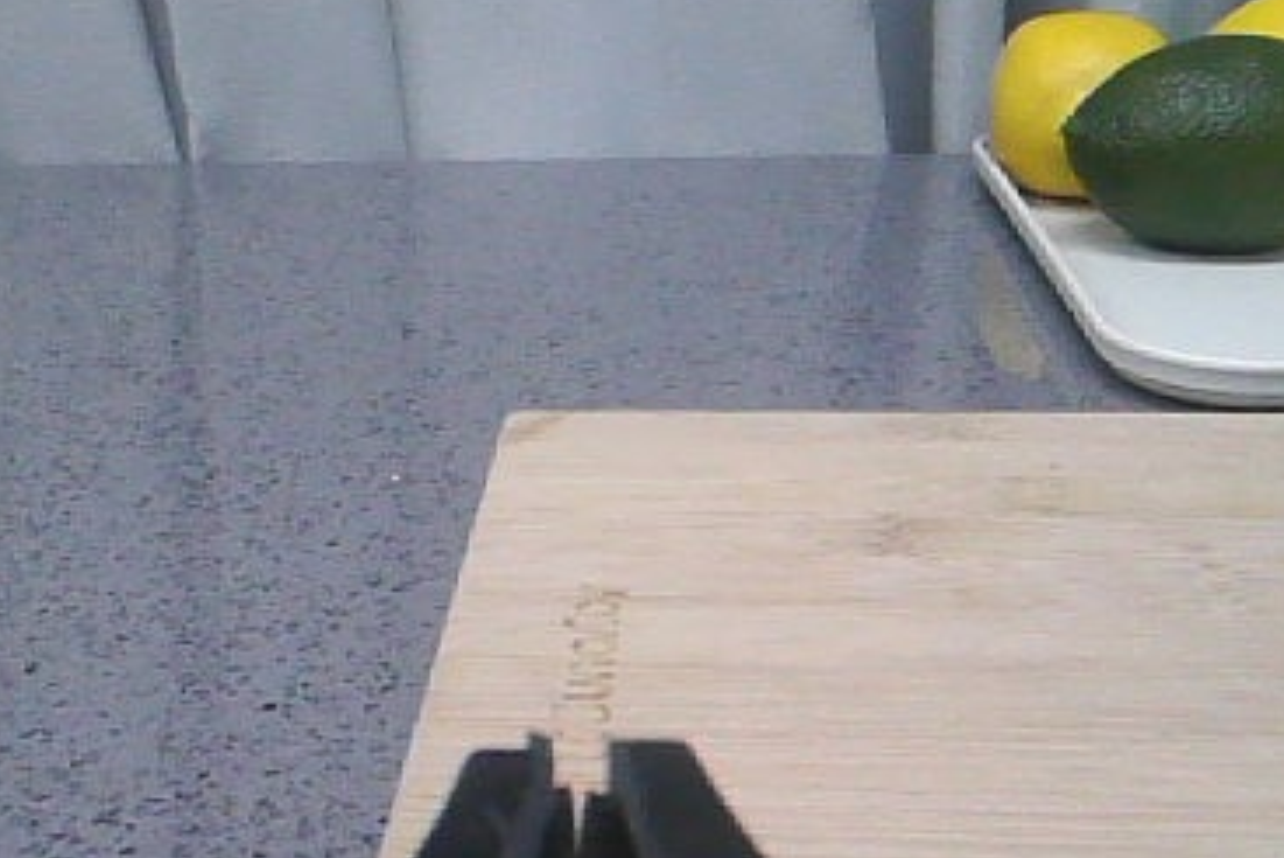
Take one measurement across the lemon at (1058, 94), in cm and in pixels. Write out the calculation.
Actual size ~ 6.1 cm
Edges: (1014, 178), (1102, 11)
Size in pixels = sqrt((1102 - 1014)**2 + (178 - 11)**2) = 189 px
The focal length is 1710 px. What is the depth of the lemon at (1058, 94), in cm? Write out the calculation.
Distance = focal length * actual size / size in pixels = 1710 * 6.1 / 189 = 55.2 cm
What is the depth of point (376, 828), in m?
0.265
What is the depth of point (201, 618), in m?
0.330
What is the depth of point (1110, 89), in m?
0.515
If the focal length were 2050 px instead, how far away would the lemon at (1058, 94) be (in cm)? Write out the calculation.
Distance = focal length * actual size / size in pixels = 2050 * 6.1 / 189 = 66.2 cm
